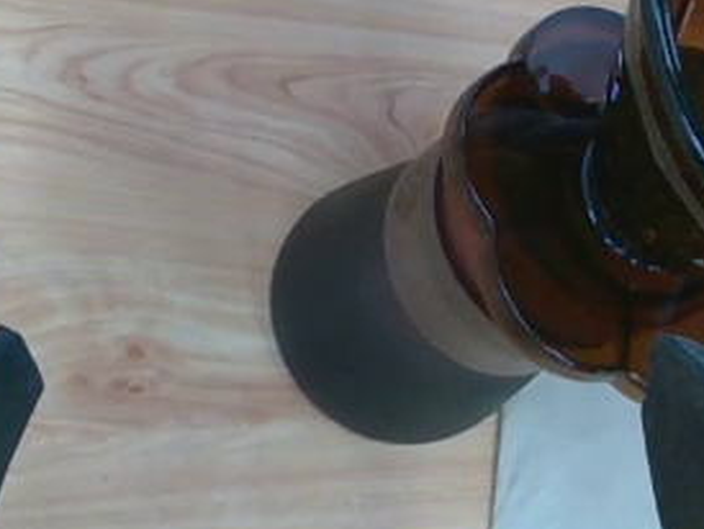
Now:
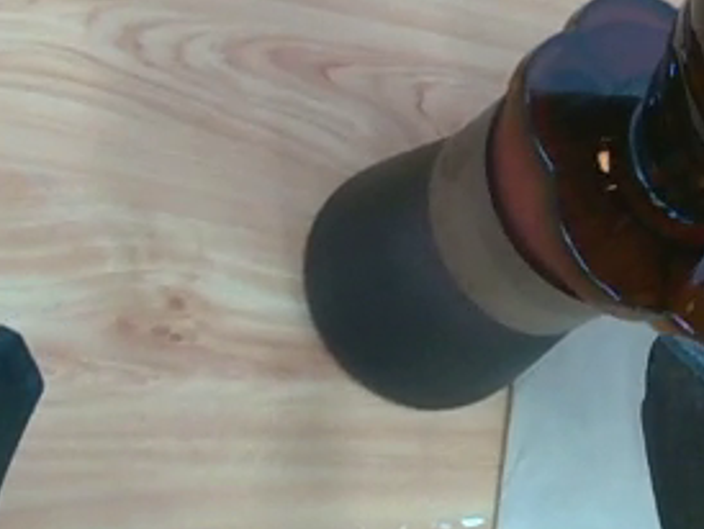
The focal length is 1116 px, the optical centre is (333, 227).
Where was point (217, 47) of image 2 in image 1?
[167, 72]
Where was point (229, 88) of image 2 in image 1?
[183, 115]
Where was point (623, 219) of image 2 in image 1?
[579, 268]
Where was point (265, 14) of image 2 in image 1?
[219, 30]
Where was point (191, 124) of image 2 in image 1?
[143, 158]
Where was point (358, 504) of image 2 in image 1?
out of view
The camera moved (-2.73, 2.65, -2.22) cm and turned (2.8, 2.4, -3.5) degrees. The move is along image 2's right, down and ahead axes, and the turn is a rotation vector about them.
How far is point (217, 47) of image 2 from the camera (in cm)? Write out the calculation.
In image 1: (167, 72)
Lens distortion: small
Without the rotation = (167, 72) rotated by (-2.8, -2.4, 3.5) degrees = (128, 115)
Shift in x = 128 − 217 = -89 px
Pixels from centre = 128 − 333 = -205 px
Depth = (focal length × move right − pixels from centre × move ahead) / shift = (1116 × (-2.73) − (-205) × (-2.22)) / (-89) = (-3046.68 − 455.1) / (-89) = -3501.78 / (-89) = 39.3 cm
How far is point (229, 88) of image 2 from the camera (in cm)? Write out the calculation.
In image 1: (183, 115)
Lens distortion: small
Without the rotation = (183, 115) rotated by (-2.8, -2.4, 3.5) degrees = (141, 159)
Shift in x = 141 − 229 = -88 px
Pixels from centre = 141 − 333 = -192 px
Depth = (focal length × move right − pixels from centre × move ahead) / shift = (1116 × (-2.73) − (-192) × (-2.22)) / (-88) = (-3046.68 − 426.24) / (-88) = -3472.92 / (-88) = 39.5 cm
